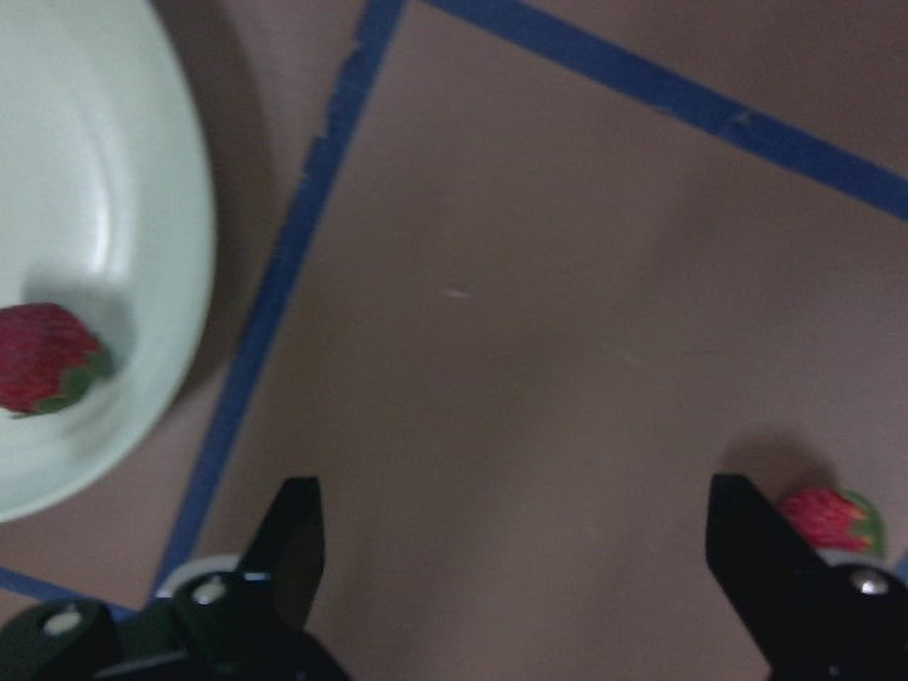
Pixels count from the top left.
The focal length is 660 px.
| EE-frame vertical error the red strawberry seen at column 51, row 358 (centimetres) | up by 2.8 |
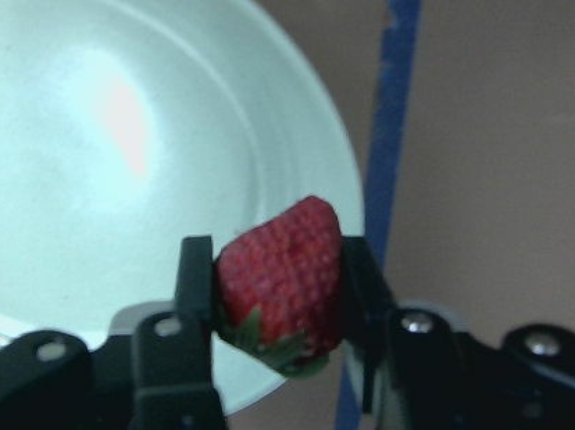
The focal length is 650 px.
| EE-frame vertical error the red strawberry (centimetres) | up by 1.2 |
